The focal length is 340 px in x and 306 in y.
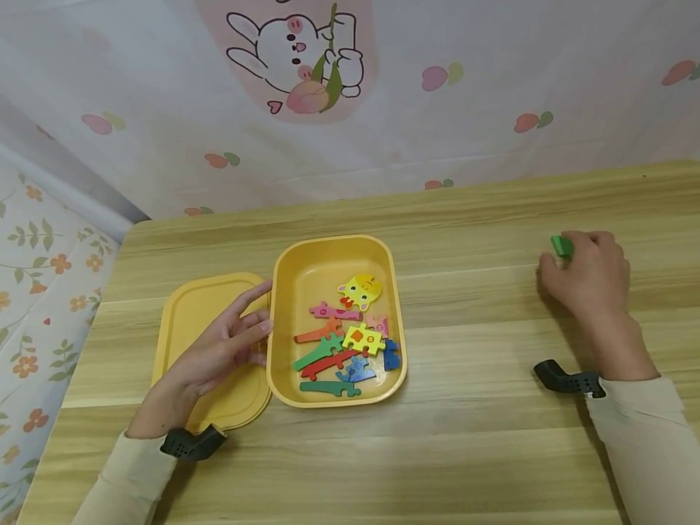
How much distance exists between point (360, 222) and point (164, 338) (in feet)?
1.163

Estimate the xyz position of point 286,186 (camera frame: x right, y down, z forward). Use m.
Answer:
(-0.105, -0.140, 0.570)

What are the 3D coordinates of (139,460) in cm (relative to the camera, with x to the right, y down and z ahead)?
(-21.5, 22.4, 35.1)

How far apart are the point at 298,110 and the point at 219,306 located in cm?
32.5

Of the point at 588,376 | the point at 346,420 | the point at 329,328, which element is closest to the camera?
the point at 588,376

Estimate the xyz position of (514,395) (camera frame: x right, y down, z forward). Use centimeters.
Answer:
(19.5, 17.5, 40.3)

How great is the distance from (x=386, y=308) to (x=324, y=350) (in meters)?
0.107

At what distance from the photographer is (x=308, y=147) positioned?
49.9 centimetres

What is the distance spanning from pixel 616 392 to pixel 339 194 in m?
0.473

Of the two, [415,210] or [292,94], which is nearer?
[292,94]

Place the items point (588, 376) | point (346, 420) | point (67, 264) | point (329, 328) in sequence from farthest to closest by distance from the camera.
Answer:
point (67, 264) > point (329, 328) > point (346, 420) > point (588, 376)

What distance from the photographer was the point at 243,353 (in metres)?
0.437

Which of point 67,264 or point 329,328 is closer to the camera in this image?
point 329,328

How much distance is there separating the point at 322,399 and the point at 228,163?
15.38 inches

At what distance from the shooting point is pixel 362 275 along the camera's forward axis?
505mm

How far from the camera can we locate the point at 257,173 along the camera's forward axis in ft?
1.767

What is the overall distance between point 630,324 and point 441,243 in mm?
255

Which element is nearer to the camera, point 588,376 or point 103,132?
point 588,376

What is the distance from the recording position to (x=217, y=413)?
42.9 centimetres

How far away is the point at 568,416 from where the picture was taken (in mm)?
386

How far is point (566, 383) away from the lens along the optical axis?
0.366 metres

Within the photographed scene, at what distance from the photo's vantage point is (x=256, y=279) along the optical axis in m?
0.530

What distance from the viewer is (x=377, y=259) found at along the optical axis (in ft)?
1.655
